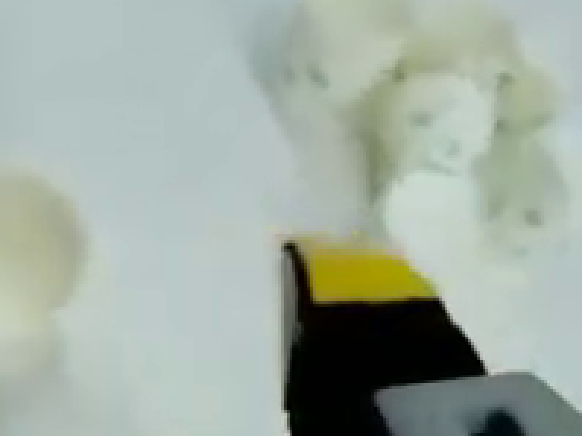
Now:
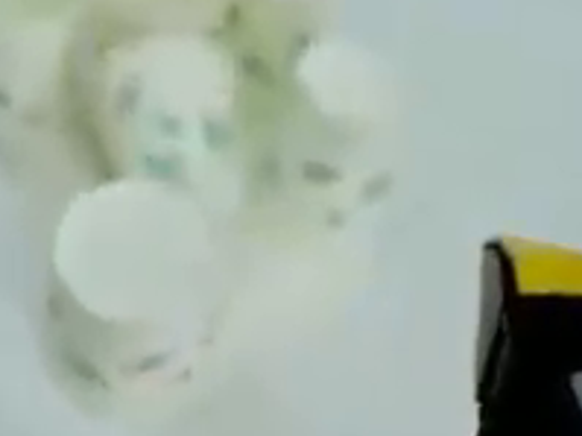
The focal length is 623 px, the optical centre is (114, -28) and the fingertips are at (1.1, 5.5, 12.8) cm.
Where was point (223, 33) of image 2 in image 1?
[493, 93]
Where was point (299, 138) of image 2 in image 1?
[522, 189]
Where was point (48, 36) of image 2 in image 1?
[382, 51]
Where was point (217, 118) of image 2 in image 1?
[479, 155]
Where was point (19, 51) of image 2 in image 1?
[355, 53]
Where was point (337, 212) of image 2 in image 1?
[526, 247]
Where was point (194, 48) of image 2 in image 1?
[476, 97]
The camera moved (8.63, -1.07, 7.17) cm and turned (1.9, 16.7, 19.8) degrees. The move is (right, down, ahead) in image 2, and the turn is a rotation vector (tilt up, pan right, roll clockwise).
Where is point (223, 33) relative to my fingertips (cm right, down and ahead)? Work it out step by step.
In image 1: (493, 93)
Lens distortion: too large to triangulate
Depth ≈ 28.2 cm
Right of the camera = (x - centre x) × depth / focal length = (223 - 114) × 28.2 / 623 = 4.9 cm
Down from the camera = (y - centre y) × depth / focal length = (33 - (-28)) × 28.2 / 623 = 2.8 cm
From the fingertips = (right, down, depth) - fingertips = (4.9, 2.8, 28.2) - (1.1, 5.5, 12.8) = (3.8, -2.7, 15.4) cm
Would the fingertips close on that exact spot? no
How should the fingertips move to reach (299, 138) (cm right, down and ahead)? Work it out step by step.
In image 1: (522, 189)
Lens distortion: significant, but it mostly cancels in the depth
Corrected for the turn = (522, 189) rotated by (-1.9, -16.7, -19.8) degrees = (347, 77)
Disparity in y = 77 - 138 = -61 px
Pixels from centre = 77 - (-28) = 105 px
Depth = (focal length × move down - pixels from centre × move ahead) / disparity = (623 × (-1.07) - 105 × 7.17) / (-61) = (-666.61 - 752.85) / (-61) = -1419.46 / (-61) = 23.3 cm
Right of the camera ≈ 7.3 cm
Down from the camera ≈ 6.6 cm
From the fingertips = (right, down, depth) - fingertips = (7.3, 6.6, 23.3) - (1.1, 5.5, 12.8) = (6.2, 1.1, 10.5) cm
Would the fingertips close on that exact spot? no
